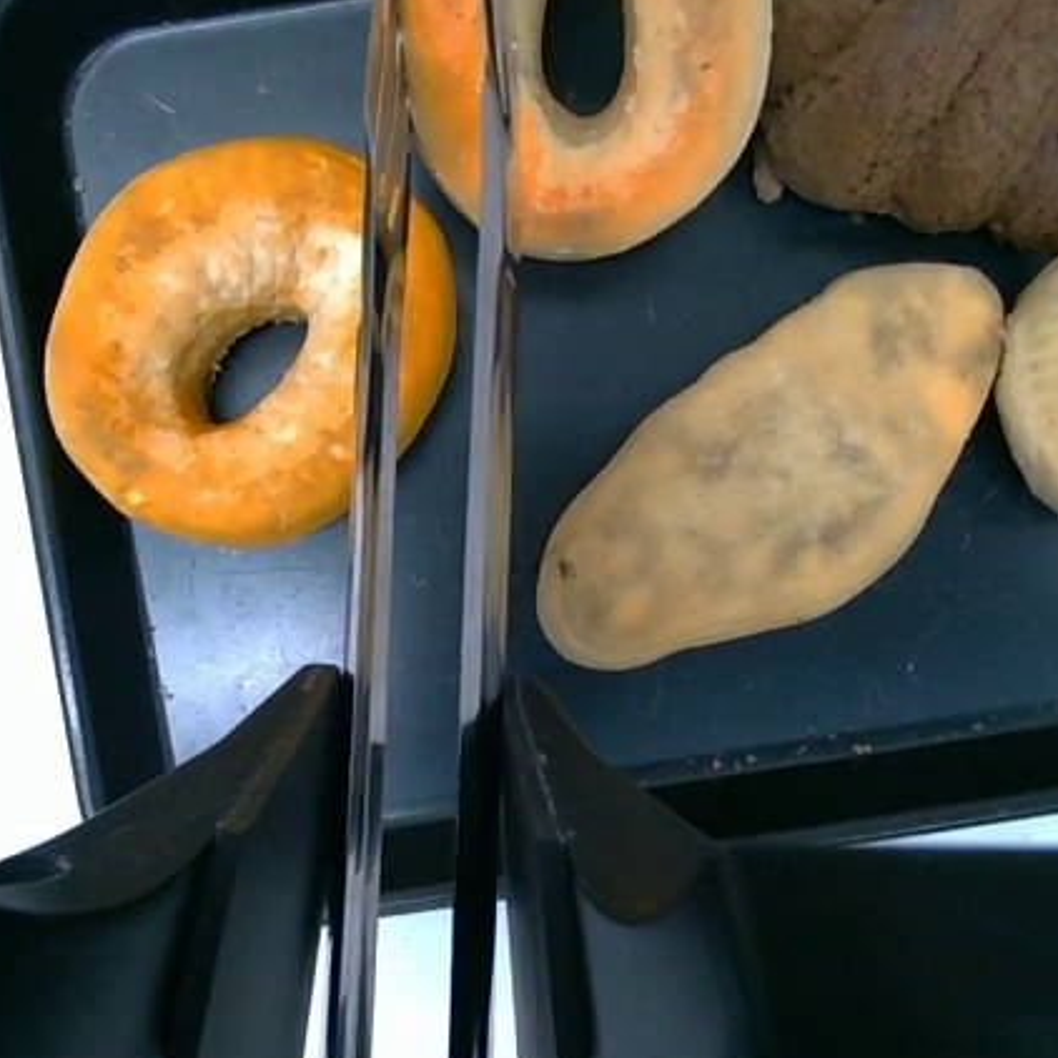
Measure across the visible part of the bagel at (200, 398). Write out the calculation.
True span ≈ 8.5 cm
Opposite edges: (195, 541), (210, 145)
Span in pixels = √((210 − 195)² + (541 − 145)²) = 396 px
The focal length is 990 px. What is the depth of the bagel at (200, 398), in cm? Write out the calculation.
Depth = focal length × true span / span in pixels = 990 × 8.5 / 396 = 21.2 cm
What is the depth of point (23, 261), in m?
0.228
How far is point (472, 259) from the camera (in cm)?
24.2
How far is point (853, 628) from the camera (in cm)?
25.2
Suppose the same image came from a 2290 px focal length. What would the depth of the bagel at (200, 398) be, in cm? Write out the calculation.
Depth = focal length × true span / span in pixels = 2290 × 8.5 / 396 = 49.2 cm
